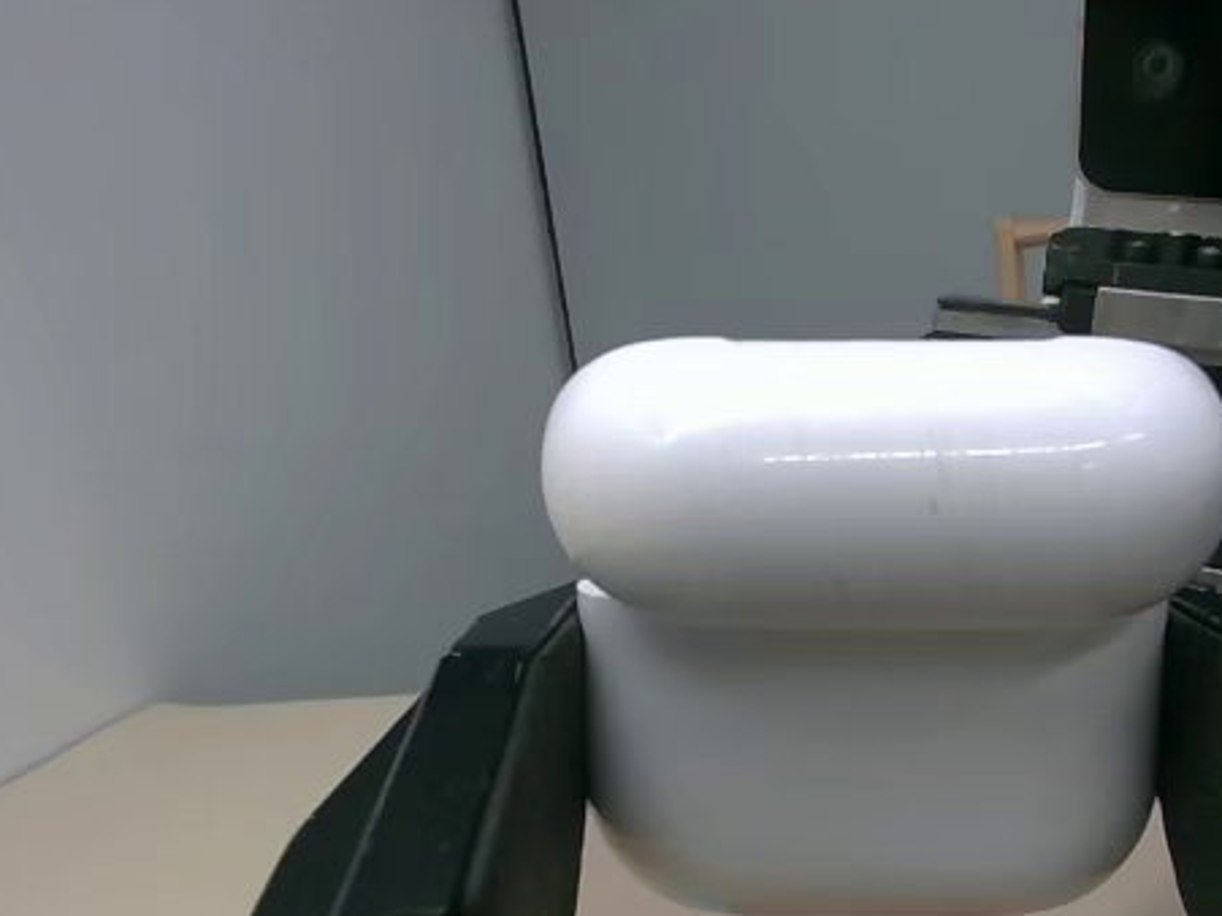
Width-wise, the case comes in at 4.7 cm.
